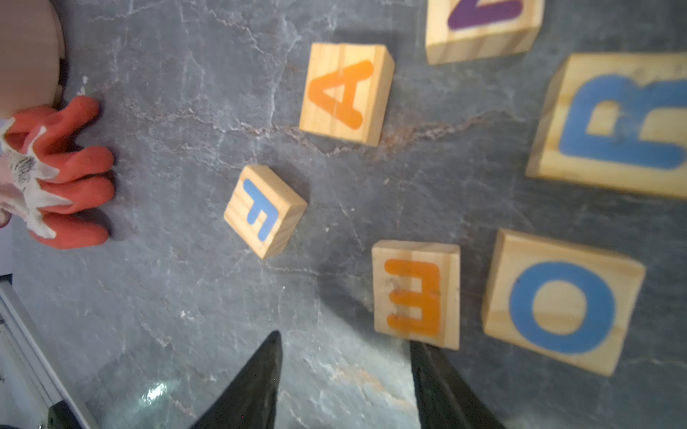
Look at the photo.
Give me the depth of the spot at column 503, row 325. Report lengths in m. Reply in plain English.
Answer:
Looking through the camera, the spot at column 503, row 325 is about 0.072 m away.
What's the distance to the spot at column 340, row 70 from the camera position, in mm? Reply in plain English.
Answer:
The estimated depth of the spot at column 340, row 70 from the camera is 85 mm.
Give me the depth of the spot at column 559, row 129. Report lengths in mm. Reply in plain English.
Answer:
From where the picture was taken, the spot at column 559, row 129 is about 63 mm away.
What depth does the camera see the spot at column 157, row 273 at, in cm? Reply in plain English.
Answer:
In camera coordinates, the spot at column 157, row 273 has a depth of 16.8 cm.
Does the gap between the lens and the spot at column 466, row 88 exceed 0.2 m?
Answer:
No.
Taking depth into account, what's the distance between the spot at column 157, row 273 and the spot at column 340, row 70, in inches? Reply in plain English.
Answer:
Measured in 3D, the distance from the spot at column 157, row 273 to the spot at column 340, row 70 is 7.0 in.
